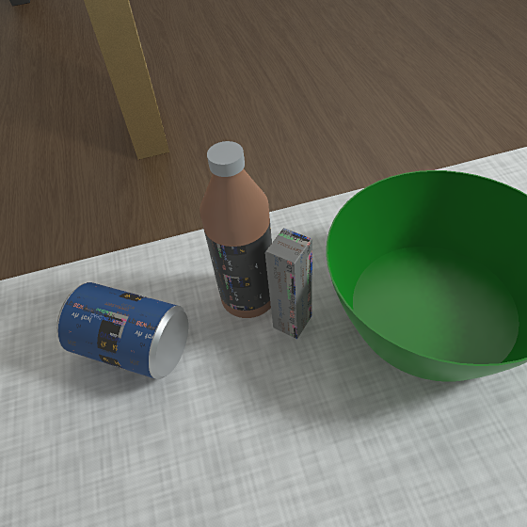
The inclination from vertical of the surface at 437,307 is 90 degrees.
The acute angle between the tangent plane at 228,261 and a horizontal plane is 90 degrees.
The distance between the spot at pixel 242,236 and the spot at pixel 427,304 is 226mm.
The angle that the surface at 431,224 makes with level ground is 69 degrees.
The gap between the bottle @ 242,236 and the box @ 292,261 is 15mm.
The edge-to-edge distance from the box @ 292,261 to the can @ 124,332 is 86mm.
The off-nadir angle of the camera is 39 degrees.
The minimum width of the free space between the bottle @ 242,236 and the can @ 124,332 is 44mm.
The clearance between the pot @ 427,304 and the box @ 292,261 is 14mm.
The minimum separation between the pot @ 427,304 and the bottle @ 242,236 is 54mm.
